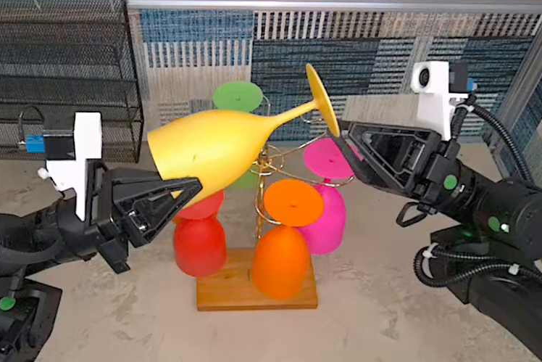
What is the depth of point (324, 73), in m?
1.14
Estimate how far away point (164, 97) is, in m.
1.17
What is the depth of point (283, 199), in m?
0.70
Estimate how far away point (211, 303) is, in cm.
97.8
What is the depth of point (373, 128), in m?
0.53
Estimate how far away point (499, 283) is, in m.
0.56
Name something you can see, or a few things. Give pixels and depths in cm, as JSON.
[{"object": "wooden rack base", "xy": [232, 287], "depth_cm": 99.3}]
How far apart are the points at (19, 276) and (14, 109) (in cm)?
78.2
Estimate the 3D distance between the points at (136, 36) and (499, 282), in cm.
78.2
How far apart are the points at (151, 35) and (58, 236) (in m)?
0.66
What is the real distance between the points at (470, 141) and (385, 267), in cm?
43.5
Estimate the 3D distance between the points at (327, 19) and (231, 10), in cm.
18.6
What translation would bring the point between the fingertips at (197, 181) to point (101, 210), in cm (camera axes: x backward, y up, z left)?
3.2, -2.6, 8.4
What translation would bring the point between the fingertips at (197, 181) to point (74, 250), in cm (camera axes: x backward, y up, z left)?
-0.2, -6.5, 11.5
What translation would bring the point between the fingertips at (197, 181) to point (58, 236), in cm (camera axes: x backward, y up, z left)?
0.6, -5.0, 12.8
